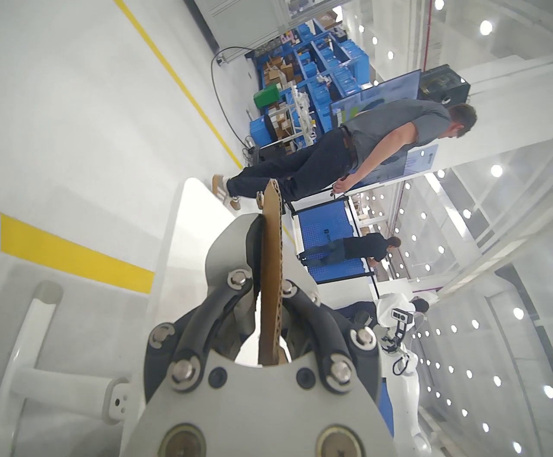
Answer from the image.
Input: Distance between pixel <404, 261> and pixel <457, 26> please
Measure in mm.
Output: 5053
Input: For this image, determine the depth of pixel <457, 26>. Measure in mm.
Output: 2952
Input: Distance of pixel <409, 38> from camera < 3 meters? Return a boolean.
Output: False
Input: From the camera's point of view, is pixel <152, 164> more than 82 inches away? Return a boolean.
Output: False
